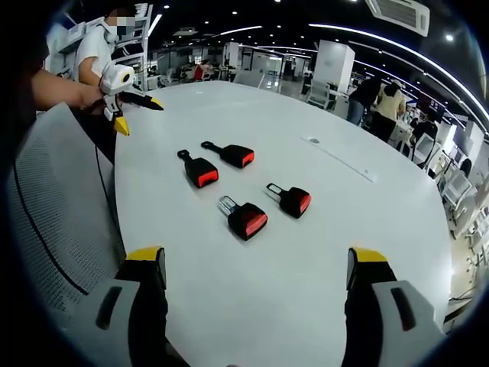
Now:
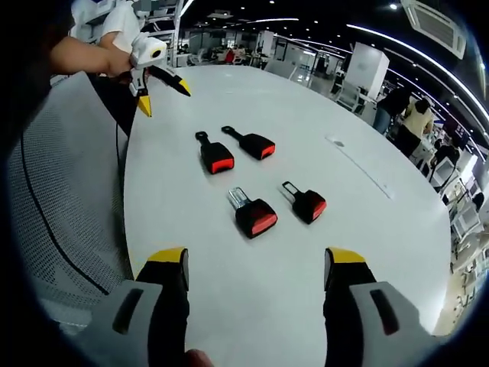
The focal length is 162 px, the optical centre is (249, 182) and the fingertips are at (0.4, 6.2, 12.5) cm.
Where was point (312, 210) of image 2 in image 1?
[298, 205]
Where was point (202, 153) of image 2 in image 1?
[187, 170]
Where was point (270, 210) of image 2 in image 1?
[259, 211]
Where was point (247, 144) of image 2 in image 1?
[228, 156]
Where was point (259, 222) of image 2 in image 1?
[251, 224]
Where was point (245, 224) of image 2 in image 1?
[238, 228]
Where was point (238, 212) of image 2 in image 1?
[229, 219]
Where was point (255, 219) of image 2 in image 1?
[247, 221]
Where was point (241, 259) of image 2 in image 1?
[238, 262]
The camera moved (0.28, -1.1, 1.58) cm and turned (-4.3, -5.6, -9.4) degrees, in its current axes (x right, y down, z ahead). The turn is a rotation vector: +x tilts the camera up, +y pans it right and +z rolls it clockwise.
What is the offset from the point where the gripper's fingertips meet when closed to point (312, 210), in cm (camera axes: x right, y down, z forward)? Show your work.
Match in image 1: (298, 205)
Lens distortion: small
Without the rotation = (298, 205) rotated by (4.3, 5.6, 9.4) degrees = (312, 202)
Disparity in y = 202 − 210 = -8 px, too small to triangulate
Estimated depth ≈ 25.0 cm
Right of the camera ≈ 10.3 cm
Down from the camera ≈ 4.6 cm
From the fingertips = (right, down, depth) − fingertips = (10.3, 4.6, 25.0) − (0.4, 6.2, 12.5) = (9.9, -1.6, 12.5) cm
Would the fingertips close on that exact spot? no
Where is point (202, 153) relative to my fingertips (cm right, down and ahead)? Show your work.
Match in image 1: (187, 170)
Lens distortion: small
Without the rotation = (187, 170) rotated by (4.3, 5.6, 9.4) degrees = (208, 150)
Disparity in x = 208 − 202 = 6 px, too small to triangulate
Estimated depth ≈ 31.2 cm
Right of the camera ≈ -9.3 cm
Down from the camera ≈ -5.8 cm
From the fingertips = (right, down, depth) − fingertips = (-9.3, -5.8, 31.2) − (0.4, 6.2, 12.5) = (-9.7, -12.0, 18.7) cm
Would the fingertips close on that exact spot? no
